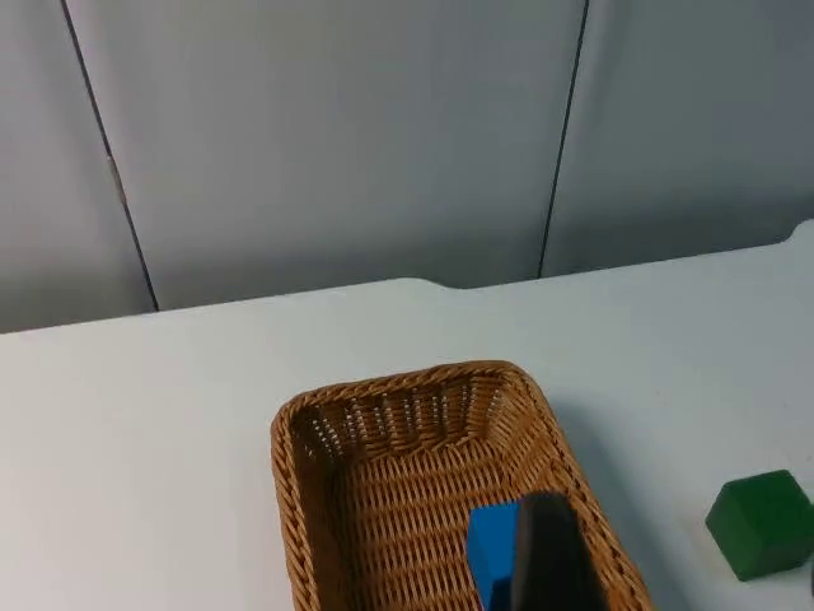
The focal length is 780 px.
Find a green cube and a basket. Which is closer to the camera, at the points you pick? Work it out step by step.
Green cube: pixel (763, 522), depth: about 51.2 cm
Basket: pixel (408, 382), depth: about 58.0 cm
Comparison: 51.2 < 58.0
Closer: green cube
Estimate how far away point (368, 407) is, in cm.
58.3
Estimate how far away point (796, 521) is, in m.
0.513
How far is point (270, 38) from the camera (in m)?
0.612
